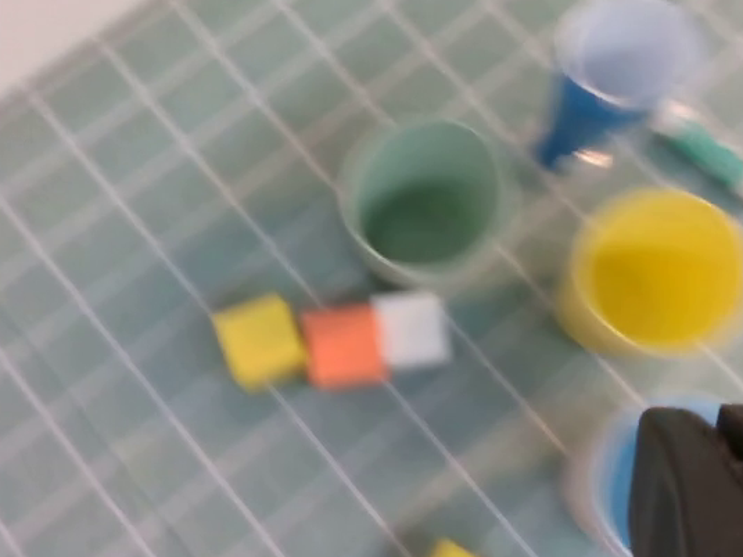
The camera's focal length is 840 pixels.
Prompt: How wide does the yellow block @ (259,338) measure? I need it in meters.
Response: 0.037 m

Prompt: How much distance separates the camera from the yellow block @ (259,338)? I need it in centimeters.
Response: 41.6 cm

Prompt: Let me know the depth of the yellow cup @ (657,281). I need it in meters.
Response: 0.447 m

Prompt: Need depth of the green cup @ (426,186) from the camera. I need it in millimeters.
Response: 460 mm

